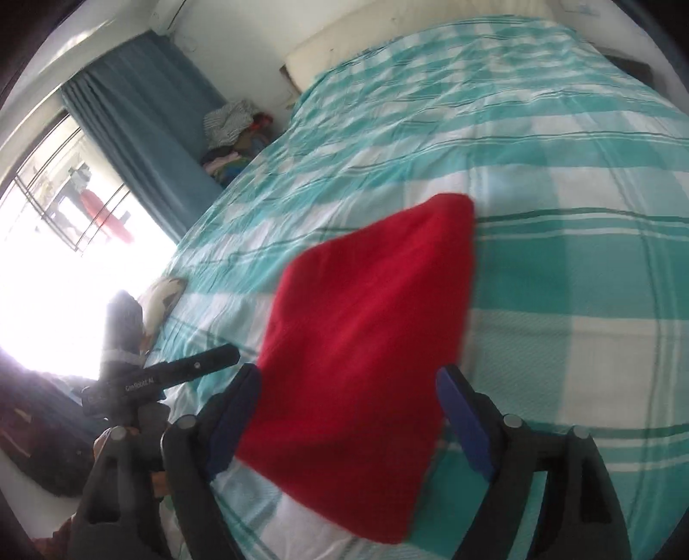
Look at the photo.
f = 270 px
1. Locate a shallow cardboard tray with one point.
I'd need a view that shows the shallow cardboard tray, and this one doesn't.
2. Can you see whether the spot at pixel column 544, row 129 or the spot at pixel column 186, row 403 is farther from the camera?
the spot at pixel column 186, row 403
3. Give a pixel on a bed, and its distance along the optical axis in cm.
column 538, row 181, 18.6 centimetres
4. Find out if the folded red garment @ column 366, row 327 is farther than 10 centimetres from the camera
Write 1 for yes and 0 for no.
1
